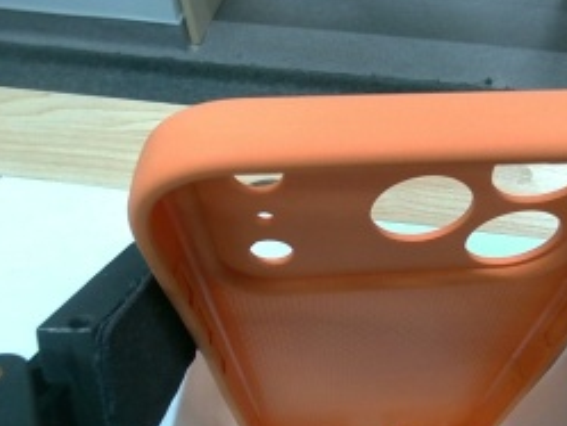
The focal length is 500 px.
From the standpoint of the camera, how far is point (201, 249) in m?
0.07

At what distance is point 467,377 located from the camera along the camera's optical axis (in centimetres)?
11.6

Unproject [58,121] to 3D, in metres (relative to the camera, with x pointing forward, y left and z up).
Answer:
(0.354, 0.149, 0.061)

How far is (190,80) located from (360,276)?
4.498 ft

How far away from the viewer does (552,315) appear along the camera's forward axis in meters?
0.09

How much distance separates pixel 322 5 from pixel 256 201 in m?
1.64

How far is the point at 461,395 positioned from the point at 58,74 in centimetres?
151.1

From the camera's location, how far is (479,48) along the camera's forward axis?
4.554 ft

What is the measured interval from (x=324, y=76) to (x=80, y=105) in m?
1.07

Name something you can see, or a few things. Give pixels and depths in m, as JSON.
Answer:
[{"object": "orange phone case", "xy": [401, 290], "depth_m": 0.082}]

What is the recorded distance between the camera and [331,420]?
0.15 metres

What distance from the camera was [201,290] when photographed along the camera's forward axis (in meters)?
0.08

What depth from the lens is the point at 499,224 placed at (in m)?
0.25

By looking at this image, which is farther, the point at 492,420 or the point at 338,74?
the point at 338,74

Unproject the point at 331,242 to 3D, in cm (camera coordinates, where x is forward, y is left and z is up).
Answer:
(7.5, -0.7, -0.4)

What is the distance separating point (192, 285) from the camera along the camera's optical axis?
77mm

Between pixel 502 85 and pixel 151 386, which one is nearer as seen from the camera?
pixel 151 386
